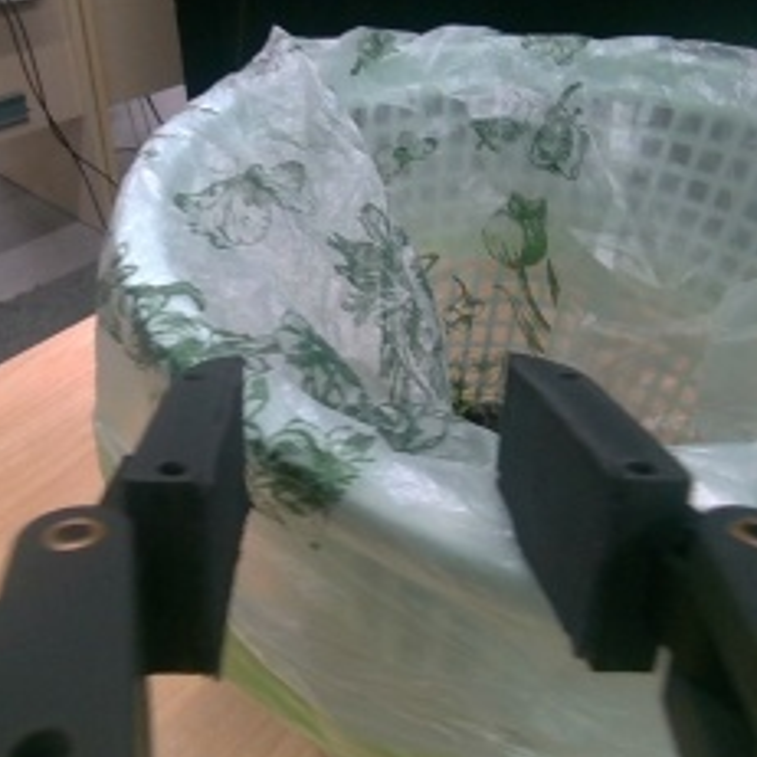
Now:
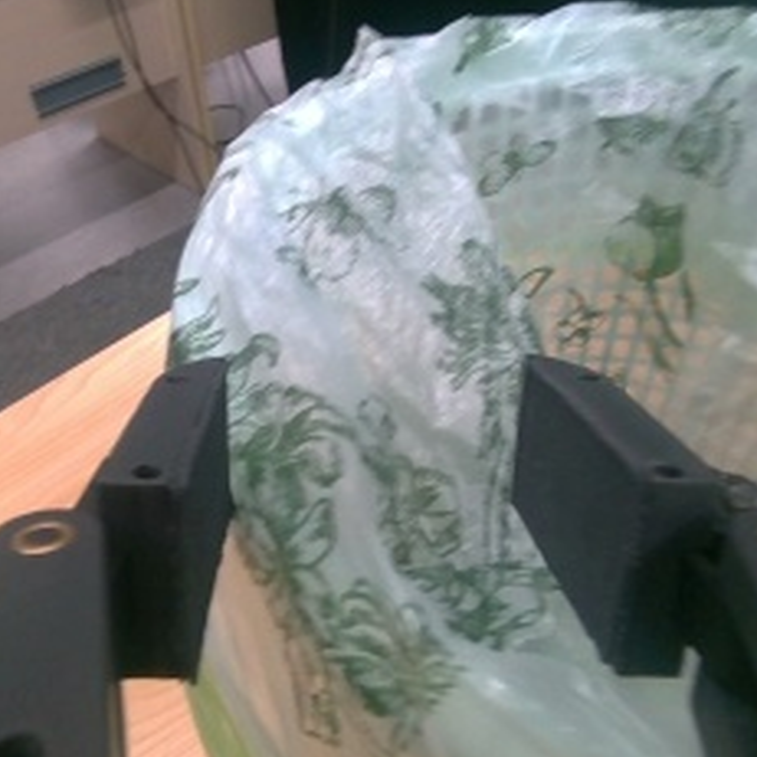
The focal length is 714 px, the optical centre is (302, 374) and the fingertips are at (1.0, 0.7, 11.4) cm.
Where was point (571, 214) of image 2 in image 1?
[453, 207]
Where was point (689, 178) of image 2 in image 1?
[548, 174]
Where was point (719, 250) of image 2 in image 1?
[575, 236]
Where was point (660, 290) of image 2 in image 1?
[530, 277]
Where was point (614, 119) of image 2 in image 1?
[485, 121]
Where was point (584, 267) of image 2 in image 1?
[466, 256]
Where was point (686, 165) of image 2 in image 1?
[545, 162]
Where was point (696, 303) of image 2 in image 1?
[559, 288]
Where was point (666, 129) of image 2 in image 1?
[527, 130]
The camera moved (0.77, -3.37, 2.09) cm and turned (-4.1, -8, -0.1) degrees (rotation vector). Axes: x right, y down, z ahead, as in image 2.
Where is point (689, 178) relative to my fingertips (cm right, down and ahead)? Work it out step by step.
Match in image 1: (548, 174)
Lens distortion: small
Without the rotation = (548, 174) rotated by (4.1, 8, 0.1) degrees = (674, 104)
Disparity in y = 104 − 178 = -74 px
Pixels from centre = 104 − 374 = -270 px
Depth = (focal length × move down − pixels from centre × move ahead) ÷ disparity = (714 × (-3.37) − (-270) × 2.09) ÷ (-74) = (-2406.18 − (-564.3)) ÷ (-74) = -1841.88 ÷ (-74) = 24.9 cm
Right of the camera ≈ 13.6 cm
Down from the camera ≈ -6.9 cm
Offset = (right, down, depth) − fingertips = (13.6, -6.9, 24.9) − (1.0, 0.7, 11.4) = (12.6, -7.6, 13.5) cm
If I closed now, would that point be between the fingertips? no
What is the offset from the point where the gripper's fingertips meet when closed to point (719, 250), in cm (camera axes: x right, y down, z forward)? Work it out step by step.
Match in image 1: (575, 236)
Lens distortion: small
Without the rotation = (575, 236) rotated by (4.1, 8, 0.1) degrees = (703, 171)
Disparity in y = 171 − 250 = -79 px
Pixels from centre = 171 − 374 = -203 px
Depth = (focal length × move down − pixels from centre × move ahead) ÷ disparity = (714 × (-3.37) − (-203) × 2.09) ÷ (-79) = (-2406.18 − (-424.27)) ÷ (-79) = -1981.91 ÷ (-79) = 25.1 cm
Right of the camera = (x − centre x) × depth ÷ focal length = (719 − 302) × 25.1 ÷ 714 = 14.7 cm
Down from the camera = (y − centre y) × depth ÷ focal length = (250 − 374) × 25.1 ÷ 714 = -4.4 cm
Offset = (right, down, depth) − fingertips = (14.7, -4.4, 25.1) − (1.0, 0.7, 11.4) = (13.7, -5.1, 13.7) cm
If I closed now, would that point be between the fingertips? no
